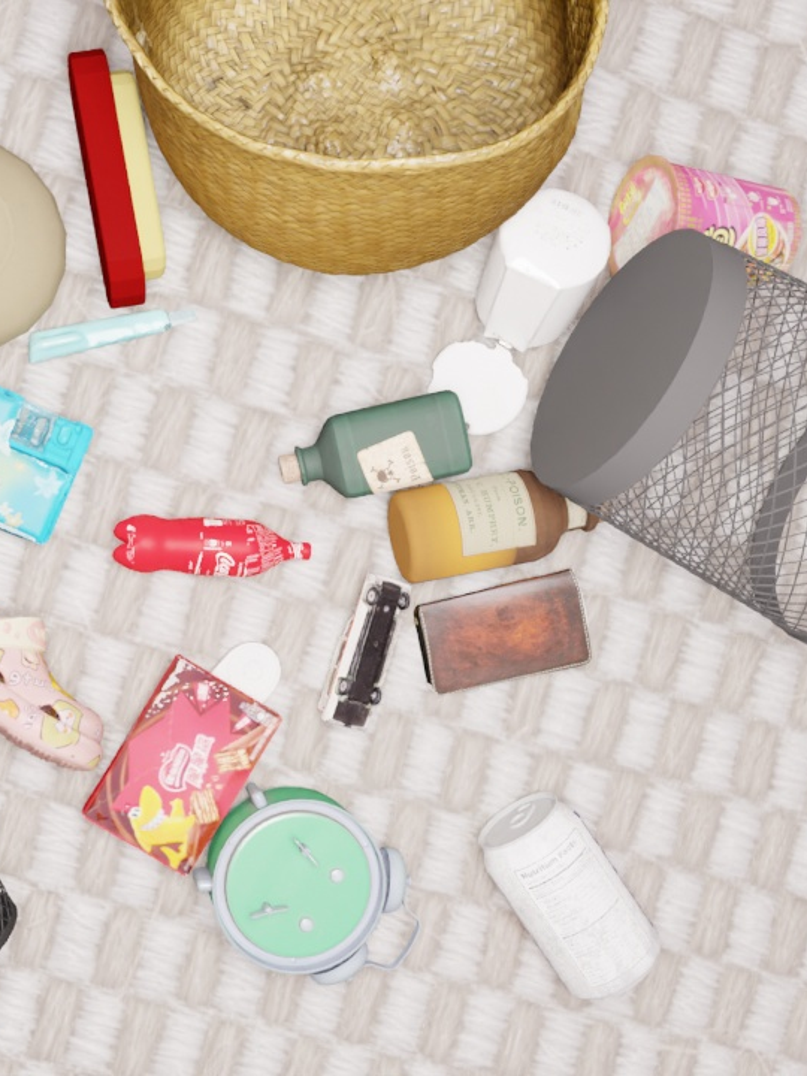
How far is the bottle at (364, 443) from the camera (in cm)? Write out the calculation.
Edges: (281, 472), (468, 429)
Physical size ≈ 13.7 cm
Size in the image = √((468 − 281)² + (472 − 429)²) = 192 px
Focal length ≈ 1370 px
Distance from the camera = focal length × physical size ÷ size in the image = 1370 × 13.7 ÷ 192 = 97.8 cm
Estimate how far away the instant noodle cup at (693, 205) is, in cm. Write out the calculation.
Edges: (607, 217), (799, 215)
Physical size ≈ 13.9 cm
Size in the image = √((799 − 607)² + (217 − 215)²) = 192 px
Distance from the camera = focal length × physical size ÷ size in the image = 1370 × 13.9 ÷ 192 = 99.2 cm
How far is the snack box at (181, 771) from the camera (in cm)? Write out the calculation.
Edges: (256, 644), (133, 847)
Physical size ≈ 16.9 cm
Size in the image = √((256 − 133)² + (847 − 644)²) = 237 px
Distance from the camera = focal length × physical size ÷ size in the image = 1370 × 16.9 ÷ 237 = 97.7 cm
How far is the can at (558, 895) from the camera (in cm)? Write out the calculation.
Edges: (508, 804), (631, 989)
Physical size ≈ 16.1 cm
Size in the image = √((631 − 508)² + (989 − 804)²) = 222 px
Distance from the camera = focal length × physical size ÷ size in the image = 1370 × 16.1 ÷ 222 = 99.4 cm
